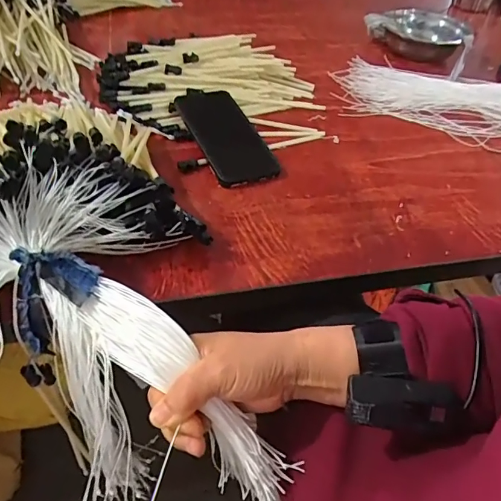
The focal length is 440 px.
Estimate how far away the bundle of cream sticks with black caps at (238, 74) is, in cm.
63.5
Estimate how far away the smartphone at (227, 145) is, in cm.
54.6
